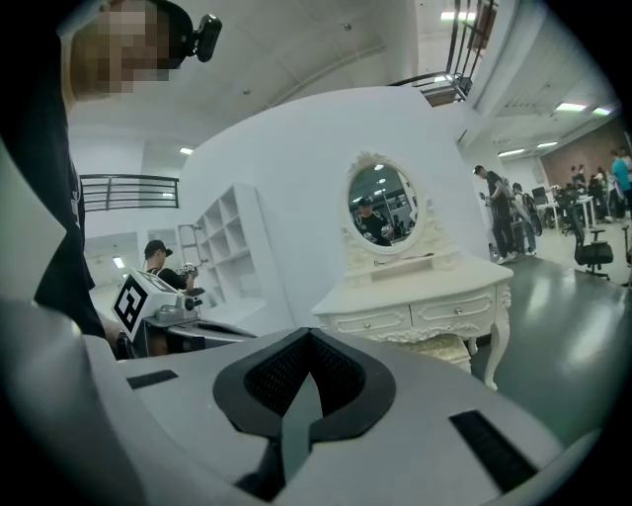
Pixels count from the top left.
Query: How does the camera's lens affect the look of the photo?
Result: The wide-angle lens bends straight lines and leaves the corners dark.
Query: I want the one farther from the camera, the spot at x=406, y=272 or the spot at x=380, y=360. Reply in plain English.
Result: The farther one is the spot at x=406, y=272.
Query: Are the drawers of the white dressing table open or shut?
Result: The drawers of the dressing table are shut.
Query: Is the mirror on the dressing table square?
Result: No, it's oval.
